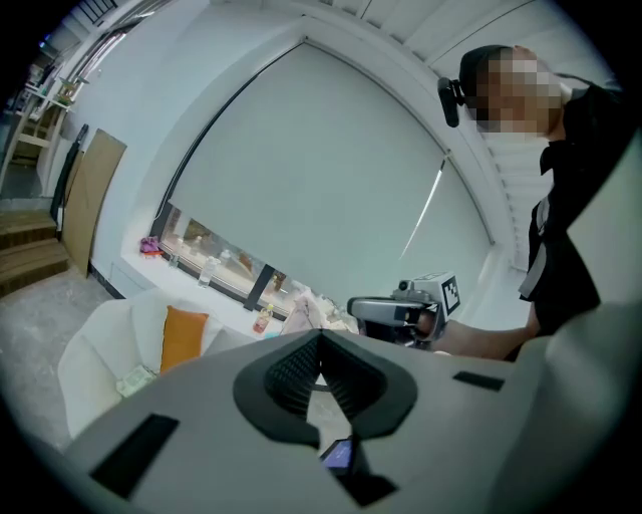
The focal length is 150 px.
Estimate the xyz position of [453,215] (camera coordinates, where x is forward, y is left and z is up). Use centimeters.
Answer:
(122.5, -134.6, 40.8)

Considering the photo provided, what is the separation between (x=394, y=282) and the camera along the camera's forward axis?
1.166m

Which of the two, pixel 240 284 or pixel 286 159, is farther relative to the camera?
pixel 240 284

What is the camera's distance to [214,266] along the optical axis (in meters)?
0.894

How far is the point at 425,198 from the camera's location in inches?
43.74

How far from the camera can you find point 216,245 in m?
1.111

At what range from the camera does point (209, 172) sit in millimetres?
783

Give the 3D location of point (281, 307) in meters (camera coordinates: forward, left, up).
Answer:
(1.206, 0.333, -0.437)

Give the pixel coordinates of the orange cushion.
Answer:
(182, 337)

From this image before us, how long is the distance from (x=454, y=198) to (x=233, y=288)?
7.242 ft

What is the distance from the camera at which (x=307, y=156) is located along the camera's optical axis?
0.886 metres

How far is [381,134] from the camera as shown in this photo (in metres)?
0.951

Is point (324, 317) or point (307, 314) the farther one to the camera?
point (324, 317)

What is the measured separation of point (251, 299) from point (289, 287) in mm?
335

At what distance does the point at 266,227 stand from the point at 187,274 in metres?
0.707

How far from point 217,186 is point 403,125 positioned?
1540mm

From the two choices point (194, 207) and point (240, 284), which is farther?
point (240, 284)

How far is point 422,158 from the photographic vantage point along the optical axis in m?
1.052
